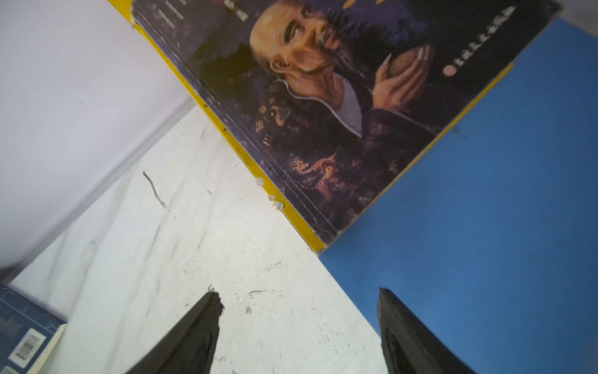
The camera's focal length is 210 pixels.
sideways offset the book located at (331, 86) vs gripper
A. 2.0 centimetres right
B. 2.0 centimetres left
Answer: A.
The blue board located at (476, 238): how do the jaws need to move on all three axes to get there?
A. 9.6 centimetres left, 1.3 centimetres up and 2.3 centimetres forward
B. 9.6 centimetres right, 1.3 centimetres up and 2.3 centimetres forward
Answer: B.
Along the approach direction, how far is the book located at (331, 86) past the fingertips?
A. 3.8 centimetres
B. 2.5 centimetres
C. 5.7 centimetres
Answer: C.
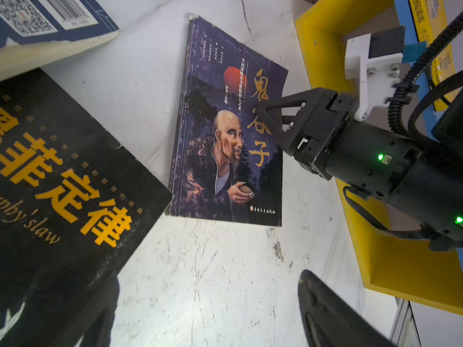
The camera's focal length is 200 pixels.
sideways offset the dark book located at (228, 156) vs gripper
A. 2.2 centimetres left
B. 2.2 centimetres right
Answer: B.
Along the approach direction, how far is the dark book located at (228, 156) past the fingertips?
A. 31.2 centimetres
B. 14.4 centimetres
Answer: B.
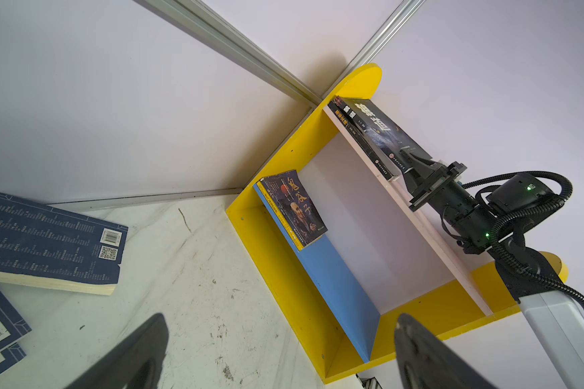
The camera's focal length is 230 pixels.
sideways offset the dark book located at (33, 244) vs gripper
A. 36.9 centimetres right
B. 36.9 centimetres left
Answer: B.
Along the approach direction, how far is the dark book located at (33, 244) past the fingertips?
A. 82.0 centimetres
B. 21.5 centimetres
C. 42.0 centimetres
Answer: B.
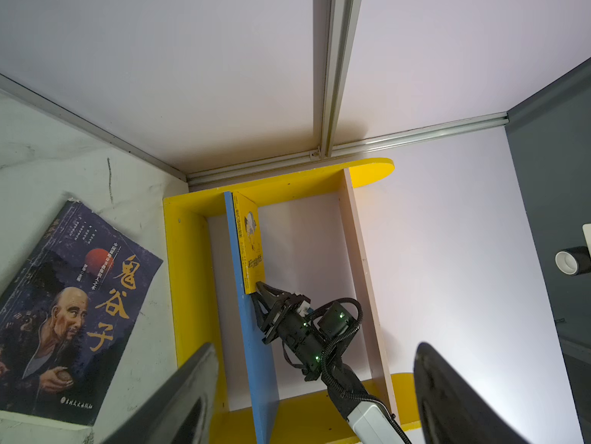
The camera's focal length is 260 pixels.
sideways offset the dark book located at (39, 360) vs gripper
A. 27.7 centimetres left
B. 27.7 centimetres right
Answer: A.
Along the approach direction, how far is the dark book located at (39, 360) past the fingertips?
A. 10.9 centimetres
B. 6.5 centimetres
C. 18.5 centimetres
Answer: A.
